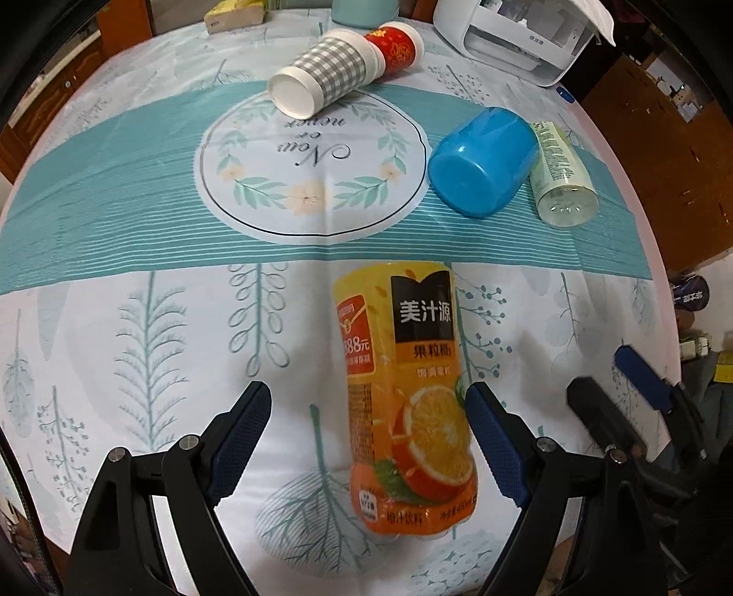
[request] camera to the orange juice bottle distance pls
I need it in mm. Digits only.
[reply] 108
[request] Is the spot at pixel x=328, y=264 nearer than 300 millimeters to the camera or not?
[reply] Yes.
